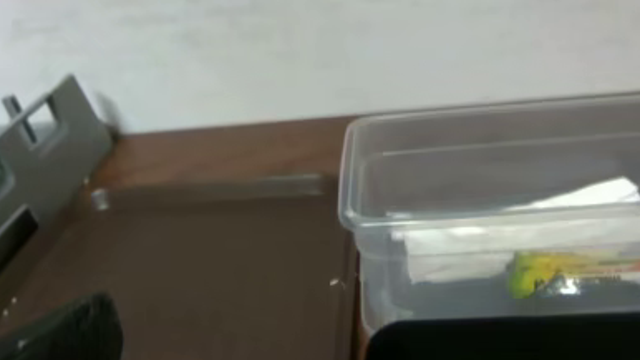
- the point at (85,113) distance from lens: 24.9 in
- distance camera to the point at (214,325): 16.3 in
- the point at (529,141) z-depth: 16.9 in
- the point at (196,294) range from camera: 17.5 in
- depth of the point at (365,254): 13.6 in
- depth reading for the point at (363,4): 22.2 in
